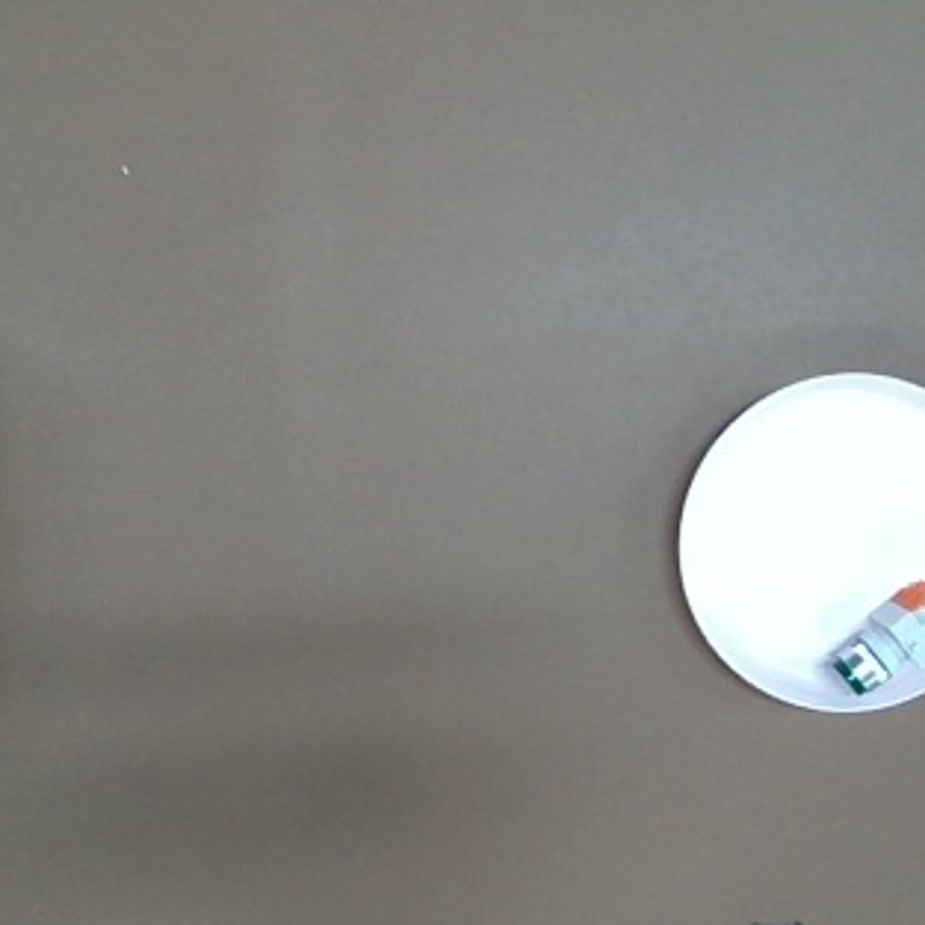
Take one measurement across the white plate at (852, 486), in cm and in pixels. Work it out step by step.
Physical span ≈ 18.4 cm
Opposite edges: (849, 373), (849, 710)
Span in pixels = 710 − 373 = 337 px
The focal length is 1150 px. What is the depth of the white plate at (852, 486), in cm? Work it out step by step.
Depth = focal length × physical span / span in pixels = 1150 × 18.4 / 337 = 62.8 cm
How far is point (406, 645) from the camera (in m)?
0.646
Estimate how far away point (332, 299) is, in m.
0.628
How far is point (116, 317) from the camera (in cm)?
63.1
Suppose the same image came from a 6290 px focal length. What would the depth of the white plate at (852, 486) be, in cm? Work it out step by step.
Depth = focal length × physical span / span in pixels = 6290 × 18.4 / 337 = 343.4 cm
